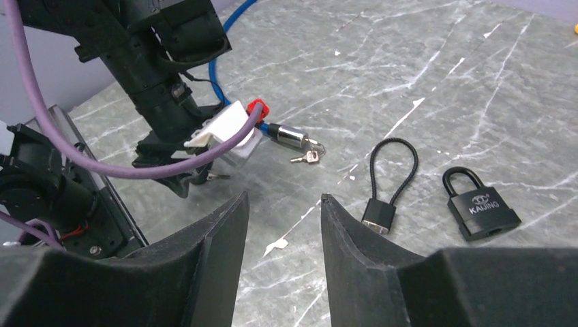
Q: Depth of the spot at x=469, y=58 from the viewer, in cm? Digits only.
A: 47.6
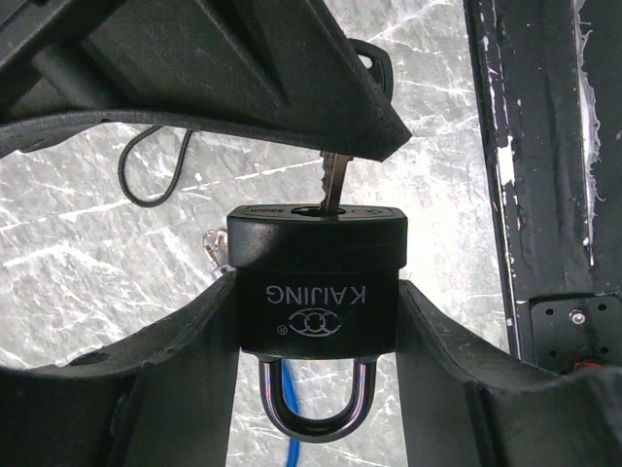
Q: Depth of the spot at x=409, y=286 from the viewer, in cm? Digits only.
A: 13.0
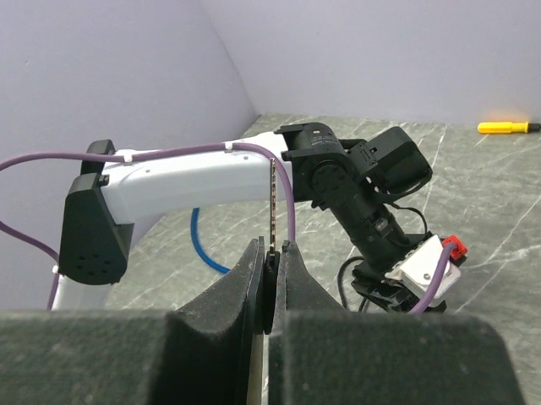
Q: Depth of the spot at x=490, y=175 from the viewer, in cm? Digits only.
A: 59.9
